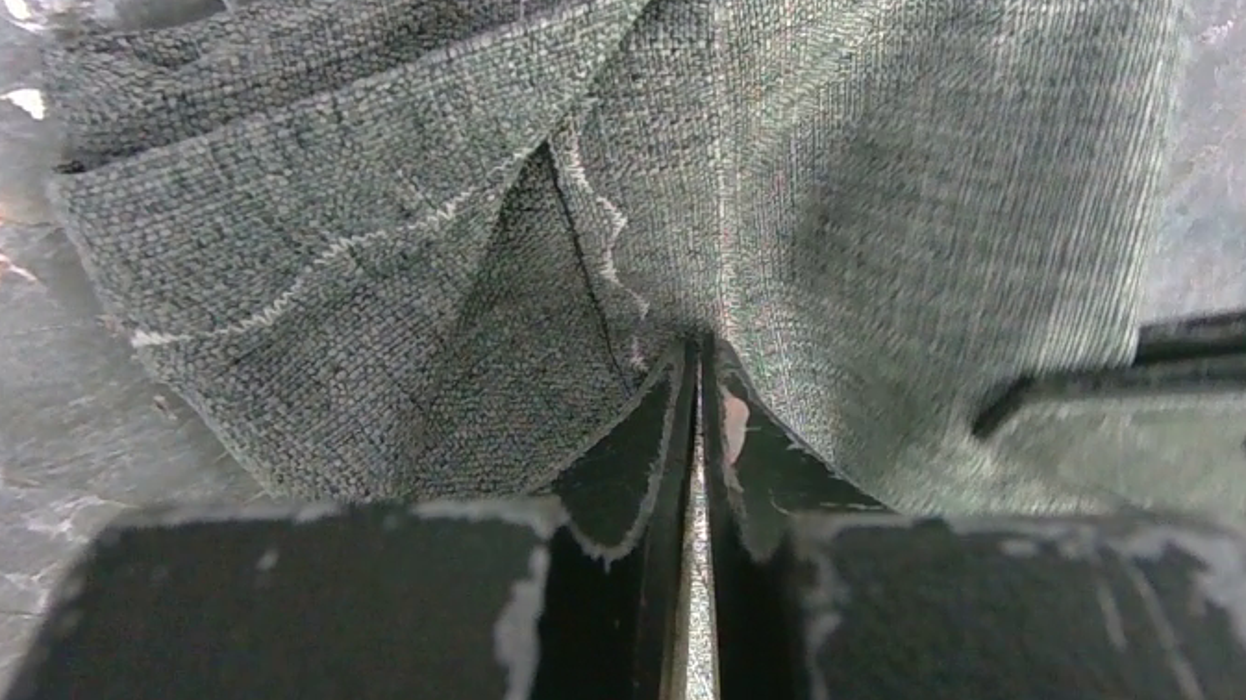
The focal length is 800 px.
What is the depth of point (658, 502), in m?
0.077
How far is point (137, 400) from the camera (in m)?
0.104
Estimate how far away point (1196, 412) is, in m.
0.112
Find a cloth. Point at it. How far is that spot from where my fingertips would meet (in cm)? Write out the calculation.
Where the fingertips would meet: at (696, 360), depth ≈ 14.9 cm
Cloth: at (743, 167), depth ≈ 14.6 cm
Ahead = object depth − fingertip depth = 14.6 − 14.9 = -0.3 cm
Right of the fingertips ≈ 0.9 cm
Down from the fingertips ≈ -3.5 cm
Total distance = √(ahead² + right² + down²) = √((-0.3)² + 0.9² + (-3.5)²) = 3.6 cm
